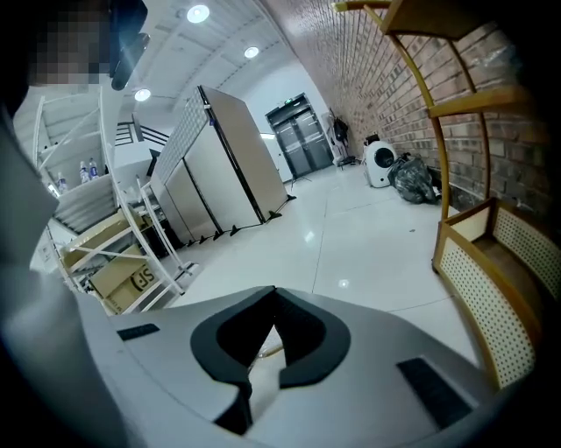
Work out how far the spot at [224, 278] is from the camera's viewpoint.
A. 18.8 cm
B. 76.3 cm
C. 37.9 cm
B
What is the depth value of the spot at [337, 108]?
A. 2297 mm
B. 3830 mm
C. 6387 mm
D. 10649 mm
A
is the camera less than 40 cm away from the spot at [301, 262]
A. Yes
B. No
B
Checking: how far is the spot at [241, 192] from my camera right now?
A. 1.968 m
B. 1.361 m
B
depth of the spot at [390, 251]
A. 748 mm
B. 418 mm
B
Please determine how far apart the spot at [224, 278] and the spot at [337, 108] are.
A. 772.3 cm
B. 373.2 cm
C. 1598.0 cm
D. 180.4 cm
B
